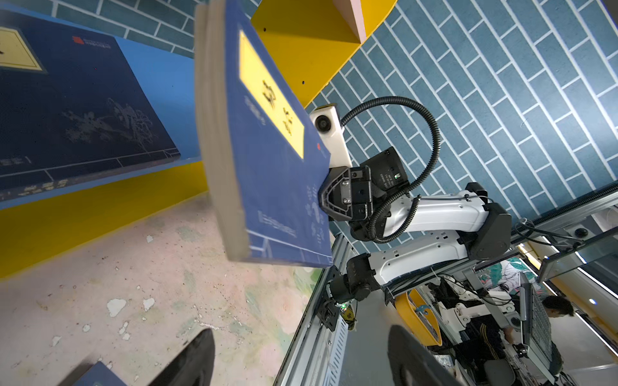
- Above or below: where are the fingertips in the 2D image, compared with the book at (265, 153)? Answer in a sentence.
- In the 2D image, the fingertips are below the book at (265, 153).
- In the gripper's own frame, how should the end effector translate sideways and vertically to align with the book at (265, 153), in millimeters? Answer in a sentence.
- The in-plane displacement from the gripper axis to the book at (265, 153) amounts to 17 millimeters to the left and 63 millimeters up.
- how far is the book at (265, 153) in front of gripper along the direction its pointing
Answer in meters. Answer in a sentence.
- To be level with the book at (265, 153), the gripper must still advance 0.049 meters.
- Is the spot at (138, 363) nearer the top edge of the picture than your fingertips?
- No.
